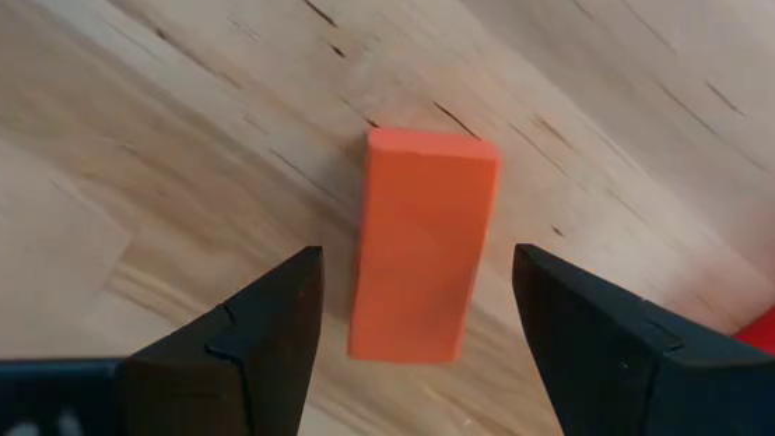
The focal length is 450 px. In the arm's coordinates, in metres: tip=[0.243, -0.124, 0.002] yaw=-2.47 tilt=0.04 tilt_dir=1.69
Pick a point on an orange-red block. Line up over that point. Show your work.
Orange-red block: pixel (421, 243)
Where the gripper would land: (423, 262)
Offset right in the picture ≈ -0.001 m
Offset up in the picture ≈ 0.007 m
Picture right, in the arm's axes = (cos(yaw), sin(yaw)) = (cos(-2.47), sin(-2.47)) = (-0.783, -0.622)
Picture up, in the arm's axes = (-sin(yaw), cos(yaw)) = (0.622, -0.783)
Move = offset right · picture right + offset up · picture up = -0.001 · (-0.783, -0.622) + 0.007 · (0.622, -0.783) = (0.005, -0.005) m
Target = tip + move = (0.243, -0.124) + (0.005, -0.005) = (0.248, -0.129) m
Length of the move = √(0.005² + (-0.005)²) = 0.007 m
Lined up to begin with (within 0.02 m)? 0.007 < 0.02, so yes
